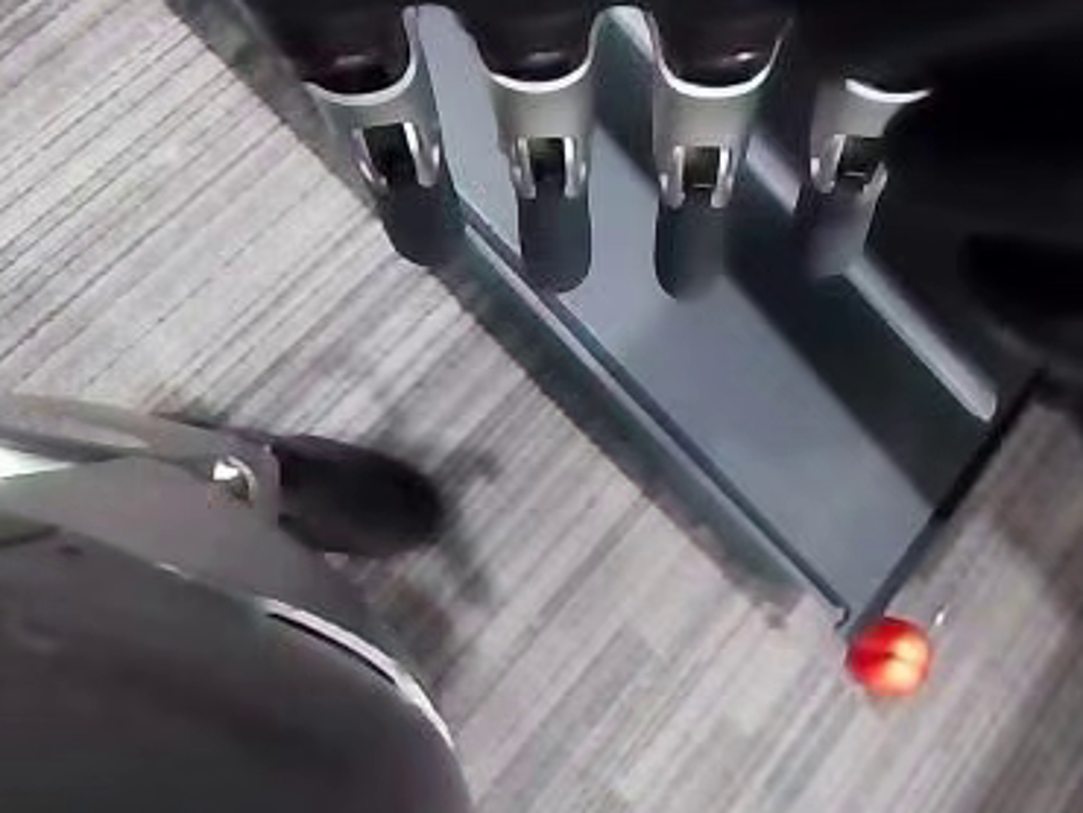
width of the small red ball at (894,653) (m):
0.06
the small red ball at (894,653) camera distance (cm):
66
